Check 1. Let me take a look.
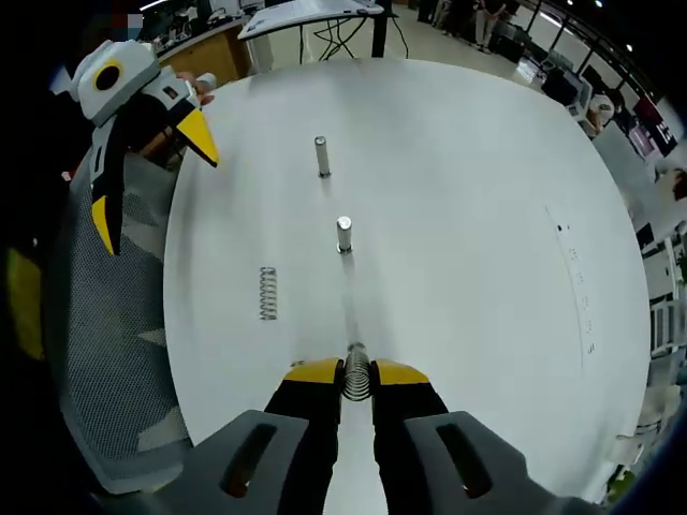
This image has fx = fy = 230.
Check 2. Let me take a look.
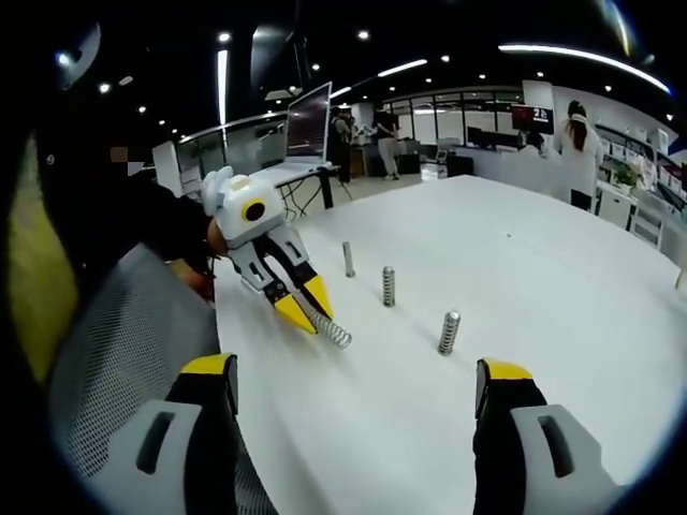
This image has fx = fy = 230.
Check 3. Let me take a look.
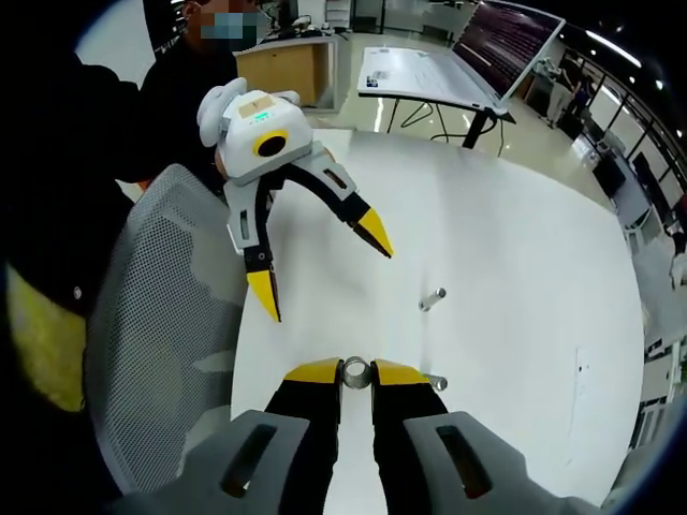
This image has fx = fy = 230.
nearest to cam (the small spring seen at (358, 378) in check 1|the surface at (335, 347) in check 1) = small spring seen at (358, 378) in check 1
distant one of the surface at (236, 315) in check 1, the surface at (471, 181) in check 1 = surface at (471, 181) in check 1
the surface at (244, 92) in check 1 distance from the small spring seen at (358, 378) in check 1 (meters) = 0.509
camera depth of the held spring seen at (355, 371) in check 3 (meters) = 0.116
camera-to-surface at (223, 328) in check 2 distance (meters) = 0.293
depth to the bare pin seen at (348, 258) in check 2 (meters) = 0.360
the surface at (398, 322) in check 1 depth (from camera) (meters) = 0.212
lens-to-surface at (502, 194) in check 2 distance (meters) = 0.716
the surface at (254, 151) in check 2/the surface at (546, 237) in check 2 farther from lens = surface at (254, 151) in check 2
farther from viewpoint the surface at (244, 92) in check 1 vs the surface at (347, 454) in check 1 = surface at (244, 92) in check 1
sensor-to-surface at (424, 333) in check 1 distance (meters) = 0.209
